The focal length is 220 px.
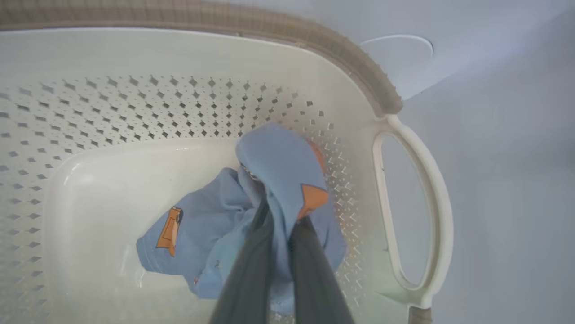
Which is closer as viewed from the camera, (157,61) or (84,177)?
(157,61)

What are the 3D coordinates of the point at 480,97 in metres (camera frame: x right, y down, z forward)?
(0.293, -0.092, 0.319)

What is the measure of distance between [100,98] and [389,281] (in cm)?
20.6

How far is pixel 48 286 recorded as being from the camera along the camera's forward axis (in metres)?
0.17

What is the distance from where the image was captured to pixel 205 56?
0.12 meters

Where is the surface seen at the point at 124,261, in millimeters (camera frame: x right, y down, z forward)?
(-152, 96, 199)

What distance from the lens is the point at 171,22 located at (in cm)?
10.3

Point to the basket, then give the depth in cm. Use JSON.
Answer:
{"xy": [135, 103], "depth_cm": 14.5}

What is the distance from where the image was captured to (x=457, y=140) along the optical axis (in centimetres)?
29.3

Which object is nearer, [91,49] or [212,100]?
[91,49]

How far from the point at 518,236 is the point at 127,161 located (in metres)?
0.48

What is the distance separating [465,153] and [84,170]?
445 millimetres

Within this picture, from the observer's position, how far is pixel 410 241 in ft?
0.82

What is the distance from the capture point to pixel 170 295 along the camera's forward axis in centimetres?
19.9

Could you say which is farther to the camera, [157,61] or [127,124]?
[127,124]

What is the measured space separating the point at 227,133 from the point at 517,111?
1.461 feet

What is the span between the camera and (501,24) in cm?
14.5

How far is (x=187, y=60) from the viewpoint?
12.2 cm

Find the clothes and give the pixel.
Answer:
[278, 162]
